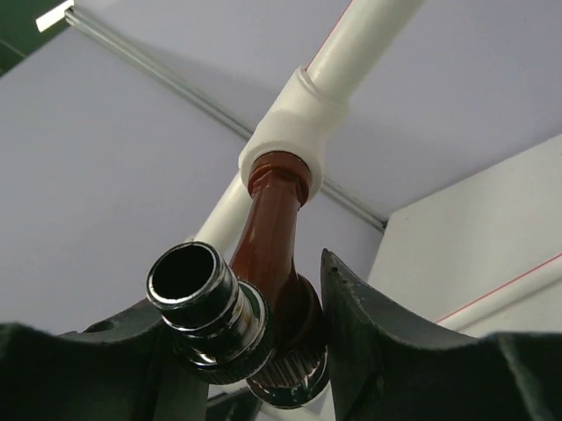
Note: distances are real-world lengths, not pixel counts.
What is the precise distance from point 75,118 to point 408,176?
76.5 cm

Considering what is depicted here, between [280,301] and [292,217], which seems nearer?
[280,301]

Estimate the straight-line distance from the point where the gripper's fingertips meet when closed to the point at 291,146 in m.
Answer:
0.053

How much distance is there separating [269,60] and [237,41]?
76mm

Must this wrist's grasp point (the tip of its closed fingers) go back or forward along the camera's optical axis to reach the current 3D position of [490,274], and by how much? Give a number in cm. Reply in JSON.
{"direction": "forward", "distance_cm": 36.1}

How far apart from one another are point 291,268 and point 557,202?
0.531 metres

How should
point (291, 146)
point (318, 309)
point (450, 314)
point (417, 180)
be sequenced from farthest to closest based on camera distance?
1. point (417, 180)
2. point (450, 314)
3. point (291, 146)
4. point (318, 309)

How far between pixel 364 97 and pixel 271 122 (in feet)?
1.856

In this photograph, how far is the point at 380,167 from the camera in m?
0.804

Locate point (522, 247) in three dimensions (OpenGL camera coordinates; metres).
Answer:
(0.345, -0.049, -0.486)

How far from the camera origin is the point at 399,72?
59.9 centimetres

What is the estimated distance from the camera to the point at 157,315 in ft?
0.264

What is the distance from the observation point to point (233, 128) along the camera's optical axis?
2.922 ft

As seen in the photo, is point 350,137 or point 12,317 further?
point 350,137

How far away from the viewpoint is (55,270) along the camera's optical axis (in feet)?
2.162

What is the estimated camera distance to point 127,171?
0.770 meters

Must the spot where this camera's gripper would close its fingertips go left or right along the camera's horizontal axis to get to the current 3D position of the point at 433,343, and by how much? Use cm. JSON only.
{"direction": "right", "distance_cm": 1.8}

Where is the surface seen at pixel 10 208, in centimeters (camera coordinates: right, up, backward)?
(-52.8, 1.0, -66.4)

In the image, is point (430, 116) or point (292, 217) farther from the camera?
point (430, 116)

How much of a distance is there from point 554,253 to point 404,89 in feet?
1.170

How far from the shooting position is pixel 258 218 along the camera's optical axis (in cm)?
13.0

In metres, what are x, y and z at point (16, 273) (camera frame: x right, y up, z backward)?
(-0.494, -0.112, -0.635)

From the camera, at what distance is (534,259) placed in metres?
0.460

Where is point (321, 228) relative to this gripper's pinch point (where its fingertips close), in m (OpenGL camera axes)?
(0.112, -0.020, -0.764)

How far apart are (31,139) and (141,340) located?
87.0cm

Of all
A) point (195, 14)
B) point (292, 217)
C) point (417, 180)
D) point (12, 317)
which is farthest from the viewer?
point (417, 180)

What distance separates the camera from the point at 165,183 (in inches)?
31.24
